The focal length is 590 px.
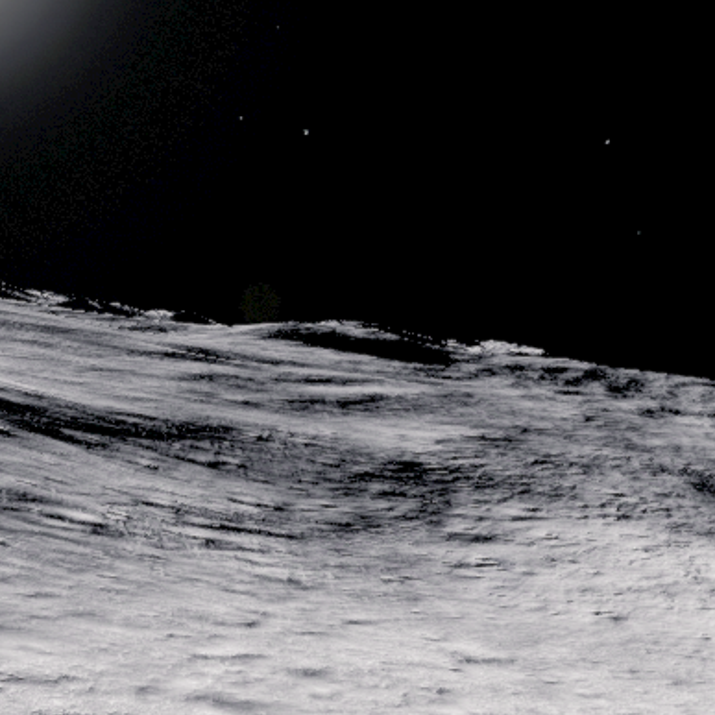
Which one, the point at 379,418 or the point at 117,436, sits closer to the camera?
the point at 117,436

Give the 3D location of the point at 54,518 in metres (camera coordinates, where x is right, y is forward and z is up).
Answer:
(-8.44, 16.13, -4.59)

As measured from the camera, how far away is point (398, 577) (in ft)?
60.0

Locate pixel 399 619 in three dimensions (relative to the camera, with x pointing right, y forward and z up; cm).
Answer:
(105, 1388, -654)

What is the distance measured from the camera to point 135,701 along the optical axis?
22.9ft

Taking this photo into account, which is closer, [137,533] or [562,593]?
[137,533]

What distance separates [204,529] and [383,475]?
56.8ft

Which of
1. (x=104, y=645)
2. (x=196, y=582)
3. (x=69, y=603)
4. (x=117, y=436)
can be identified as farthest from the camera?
(x=117, y=436)

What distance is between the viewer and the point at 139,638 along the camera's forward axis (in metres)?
9.25

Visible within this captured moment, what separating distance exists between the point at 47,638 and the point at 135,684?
6.29 ft

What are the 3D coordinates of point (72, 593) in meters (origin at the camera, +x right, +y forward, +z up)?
(-5.38, 10.79, -4.54)

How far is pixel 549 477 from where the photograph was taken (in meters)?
41.2

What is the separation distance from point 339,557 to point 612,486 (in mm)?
28232

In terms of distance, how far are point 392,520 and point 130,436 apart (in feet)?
48.8

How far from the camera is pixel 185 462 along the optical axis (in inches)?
1146

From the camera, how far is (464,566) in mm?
20987

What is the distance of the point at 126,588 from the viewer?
11936 millimetres

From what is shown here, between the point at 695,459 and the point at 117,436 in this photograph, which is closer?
the point at 117,436

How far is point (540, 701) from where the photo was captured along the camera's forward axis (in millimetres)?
9720

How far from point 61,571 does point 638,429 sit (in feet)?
241

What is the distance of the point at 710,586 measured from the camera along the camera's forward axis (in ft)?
69.8

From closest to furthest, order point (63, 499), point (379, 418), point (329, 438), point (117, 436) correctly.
point (63, 499) → point (117, 436) → point (329, 438) → point (379, 418)

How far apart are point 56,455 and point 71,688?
19.0 m
